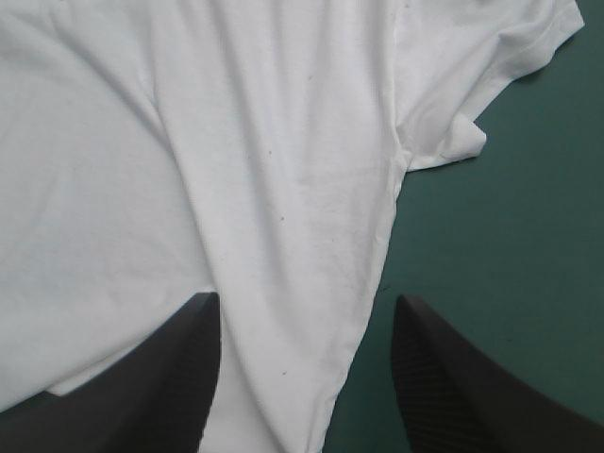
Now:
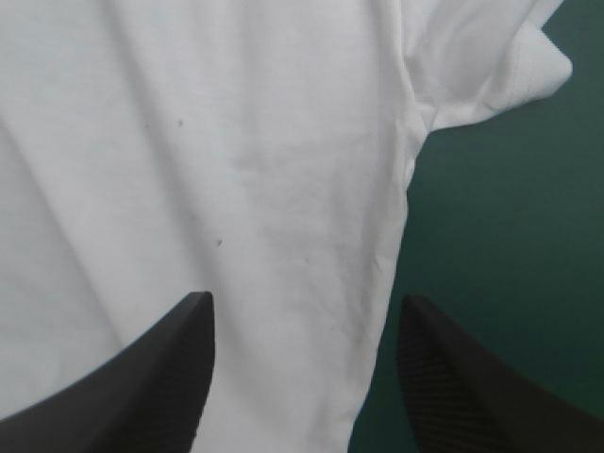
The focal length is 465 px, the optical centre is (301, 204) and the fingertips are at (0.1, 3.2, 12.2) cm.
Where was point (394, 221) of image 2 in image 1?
[388, 213]
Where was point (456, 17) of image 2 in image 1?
[423, 108]
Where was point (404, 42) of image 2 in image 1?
[395, 119]
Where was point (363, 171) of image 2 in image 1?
[370, 187]
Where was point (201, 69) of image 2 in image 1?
[285, 128]
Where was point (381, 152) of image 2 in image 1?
[381, 176]
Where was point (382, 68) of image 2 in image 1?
[383, 133]
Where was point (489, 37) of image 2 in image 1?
[440, 116]
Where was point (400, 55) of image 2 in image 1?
[393, 125]
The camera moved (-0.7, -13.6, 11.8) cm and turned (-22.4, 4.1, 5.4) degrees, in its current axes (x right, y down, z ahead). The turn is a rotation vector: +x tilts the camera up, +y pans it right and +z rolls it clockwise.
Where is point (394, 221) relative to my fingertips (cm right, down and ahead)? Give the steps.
Same point in image 1: (388, 213)
Lens distortion: small
Without the rotation = (388, 213) rotated by (22.4, -4.1, -5.4) degrees = (350, 16)
Disparity in y = 16 - 221 = -205 px
Pixels from centre = 16 - 204 = -188 px
Depth = (focal length * move down - pixels from centre * move ahead) / disparity = (465 * (-13.6) - (-188) * 11.8) / (-205) = (-6324 - (-2218.4)) / (-205) = -4105.6 / (-205) = 20.0 cm
Right of the camera = (x - centre x) * depth / focal length = (394 - 301) * 20.0 / 465 = 4.0 cm
Down from the camera = (y - centre y) * depth / focal length = (221 - 204) * 20.0 / 465 = 0.7 cm
From the fingertips = (right, down, depth) - fingertips = (4.0, 0.7, 20.0) - (0.1, 3.2, 12.2) = (3.9, -2.5, 7.8) cm
Between the fingers? no
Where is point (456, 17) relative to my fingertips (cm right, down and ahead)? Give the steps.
Same point in image 1: (423, 108)
Lens distortion: small
Without the rotation = (423, 108) rotated by (22.4, -4.1, -5.4) degrees = (386, -119)
Disparity in y = -119 - 17 = -136 px
Pixels from centre = -119 - 204 = -323 px
Depth = (focal length * move down - pixels from centre * move ahead) / disparity = (465 * (-13.6) - (-323) * 11.8) / (-136) = (-6324 - (-3811.4)) / (-136) = -2512.6 / (-136) = 18.5 cm
Right of the camera = (x - centre x) * depth / focal length = (456 - 301) * 18.5 / 465 = 6.2 cm
Down from the camera = (y - centre y) * depth / focal length = (17 - 204) * 18.5 / 465 = -7.4 cm
From the fingertips = (right, down, depth) - fingertips = (6.2, -7.4, 18.5) - (0.1, 3.2, 12.2) = (6.1, -10.6, 6.3) cm
Between the fingers? no
